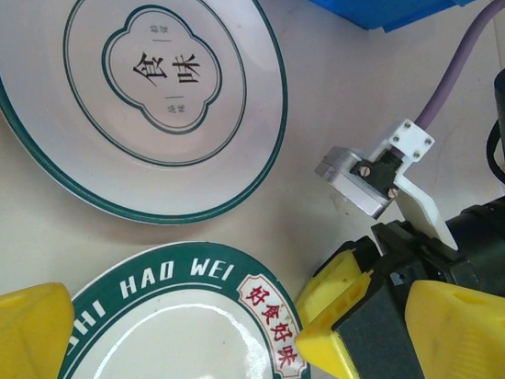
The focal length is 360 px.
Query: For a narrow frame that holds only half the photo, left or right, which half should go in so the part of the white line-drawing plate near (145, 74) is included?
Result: Left.
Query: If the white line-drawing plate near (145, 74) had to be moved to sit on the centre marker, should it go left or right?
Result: Right.
